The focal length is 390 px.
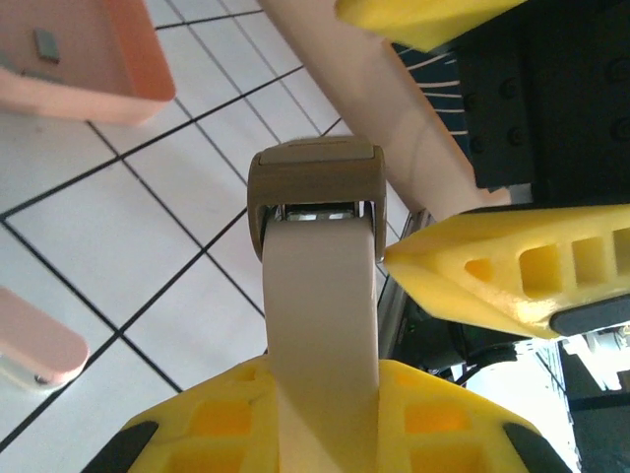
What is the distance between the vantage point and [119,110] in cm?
29.9

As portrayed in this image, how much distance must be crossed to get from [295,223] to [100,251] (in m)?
0.241

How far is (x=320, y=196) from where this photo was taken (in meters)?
0.077

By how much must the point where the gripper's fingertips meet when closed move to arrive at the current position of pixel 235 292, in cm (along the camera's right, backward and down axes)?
(-6.9, -24.7, 1.3)

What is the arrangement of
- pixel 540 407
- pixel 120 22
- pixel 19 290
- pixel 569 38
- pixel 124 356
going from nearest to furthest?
pixel 569 38
pixel 19 290
pixel 124 356
pixel 120 22
pixel 540 407

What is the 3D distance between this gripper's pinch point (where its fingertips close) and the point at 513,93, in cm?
11.1

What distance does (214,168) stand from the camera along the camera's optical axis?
38.2 centimetres

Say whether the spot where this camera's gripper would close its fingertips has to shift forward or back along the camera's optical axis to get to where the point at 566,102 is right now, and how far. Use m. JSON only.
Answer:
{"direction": "forward", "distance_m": 0.024}

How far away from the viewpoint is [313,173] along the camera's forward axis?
0.076m

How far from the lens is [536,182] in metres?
0.131

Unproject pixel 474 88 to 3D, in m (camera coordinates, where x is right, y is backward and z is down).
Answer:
(0.058, -0.139, -0.054)

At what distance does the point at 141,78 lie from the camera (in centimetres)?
34.3

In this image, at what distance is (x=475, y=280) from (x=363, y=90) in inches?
25.22

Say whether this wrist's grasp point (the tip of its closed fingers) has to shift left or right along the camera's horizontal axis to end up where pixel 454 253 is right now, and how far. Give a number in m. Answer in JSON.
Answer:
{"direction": "right", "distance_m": 0.027}

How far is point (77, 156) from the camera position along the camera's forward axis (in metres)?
0.285

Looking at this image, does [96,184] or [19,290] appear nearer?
[19,290]

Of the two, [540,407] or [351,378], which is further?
[540,407]

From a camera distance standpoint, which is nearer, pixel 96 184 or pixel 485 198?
pixel 96 184

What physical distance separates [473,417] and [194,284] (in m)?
0.278

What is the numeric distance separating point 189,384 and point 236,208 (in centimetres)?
17.1

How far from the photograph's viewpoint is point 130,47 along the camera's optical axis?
34.7 centimetres

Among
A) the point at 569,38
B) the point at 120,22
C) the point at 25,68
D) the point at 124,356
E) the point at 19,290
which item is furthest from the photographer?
the point at 120,22

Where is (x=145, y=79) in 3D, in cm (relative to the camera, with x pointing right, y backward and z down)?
(-14.8, -34.0, -14.0)

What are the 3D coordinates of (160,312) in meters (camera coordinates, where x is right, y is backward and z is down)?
(-0.111, -0.284, 0.054)

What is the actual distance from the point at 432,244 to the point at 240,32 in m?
0.533

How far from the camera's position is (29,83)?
238 mm

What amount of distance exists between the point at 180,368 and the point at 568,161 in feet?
0.861
